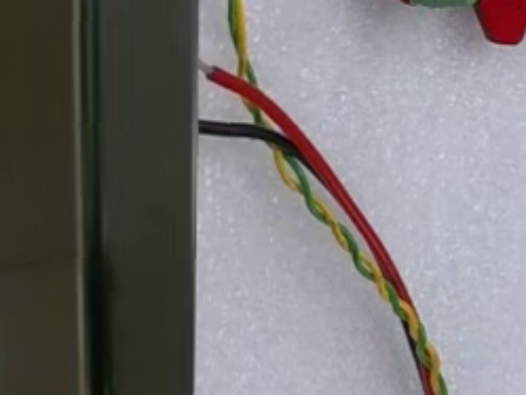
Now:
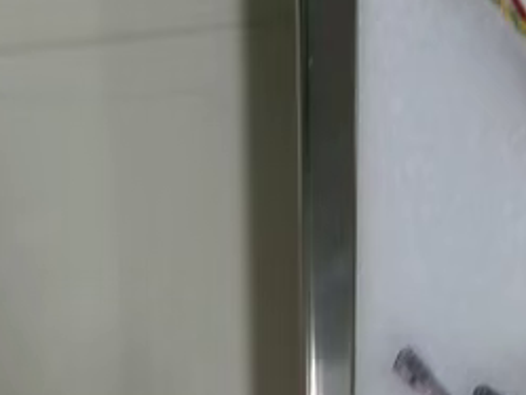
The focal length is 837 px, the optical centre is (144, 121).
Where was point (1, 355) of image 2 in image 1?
out of view
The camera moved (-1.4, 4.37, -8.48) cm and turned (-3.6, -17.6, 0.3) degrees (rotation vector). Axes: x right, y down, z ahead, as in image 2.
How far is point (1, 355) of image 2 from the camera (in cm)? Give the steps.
Match in image 1: out of view, so can't triangulate
Depth by eye ≈ 21.1 cm
